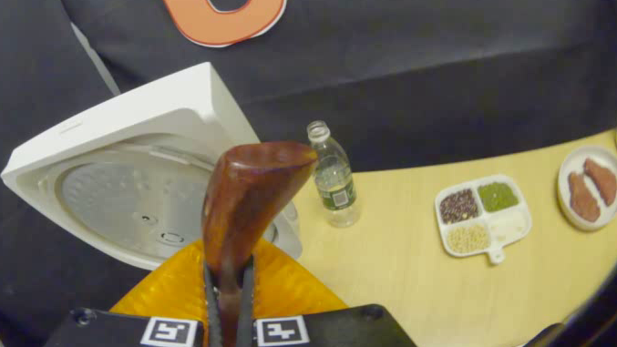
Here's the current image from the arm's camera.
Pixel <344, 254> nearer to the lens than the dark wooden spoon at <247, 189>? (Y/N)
N
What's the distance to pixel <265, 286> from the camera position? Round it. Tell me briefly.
The camera depth at pixel <265, 286> is 10 centimetres.
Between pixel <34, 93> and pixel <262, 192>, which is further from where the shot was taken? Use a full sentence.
Comparing how far pixel <262, 192> and pixel <34, 93> are from the camera, the farther is pixel <34, 93>.
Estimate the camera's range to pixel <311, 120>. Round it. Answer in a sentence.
The distance between the camera and pixel <311, 120> comes out to 64 centimetres.
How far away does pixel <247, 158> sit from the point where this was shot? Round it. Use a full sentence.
From the viewpoint of this photo, pixel <247, 158> is 8 centimetres away.
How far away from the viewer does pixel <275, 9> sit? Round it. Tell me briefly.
The distance from the camera to pixel <275, 9> is 48 centimetres.
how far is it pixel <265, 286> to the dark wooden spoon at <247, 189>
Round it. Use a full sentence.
The direct distance between pixel <265, 286> and the dark wooden spoon at <247, 189> works out to 5 centimetres.
